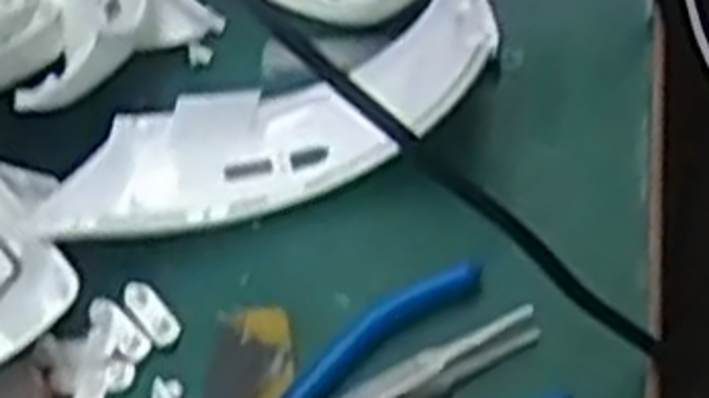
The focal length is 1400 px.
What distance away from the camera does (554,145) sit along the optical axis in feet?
1.613

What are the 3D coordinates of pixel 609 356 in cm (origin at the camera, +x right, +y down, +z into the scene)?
(7.4, 4.6, 41.6)

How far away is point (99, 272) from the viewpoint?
447 millimetres

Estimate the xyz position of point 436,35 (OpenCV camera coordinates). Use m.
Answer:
(0.026, -0.052, 0.447)

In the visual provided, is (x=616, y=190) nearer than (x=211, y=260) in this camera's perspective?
No

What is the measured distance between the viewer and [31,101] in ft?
1.496

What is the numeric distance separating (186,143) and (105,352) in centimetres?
7.8

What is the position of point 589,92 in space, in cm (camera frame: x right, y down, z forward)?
(8.2, -3.7, 49.2)

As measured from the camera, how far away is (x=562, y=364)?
416 millimetres

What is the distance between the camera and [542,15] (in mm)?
478

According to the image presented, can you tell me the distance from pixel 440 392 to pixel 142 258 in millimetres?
108

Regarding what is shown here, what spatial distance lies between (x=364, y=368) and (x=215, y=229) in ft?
0.238

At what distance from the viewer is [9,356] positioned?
40.2 cm

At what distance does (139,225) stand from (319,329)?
6.7 cm

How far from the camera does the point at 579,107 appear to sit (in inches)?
19.42

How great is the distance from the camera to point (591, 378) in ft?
1.360

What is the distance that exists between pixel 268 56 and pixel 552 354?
152mm

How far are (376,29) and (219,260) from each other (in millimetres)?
99

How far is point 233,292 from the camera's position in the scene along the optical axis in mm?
451
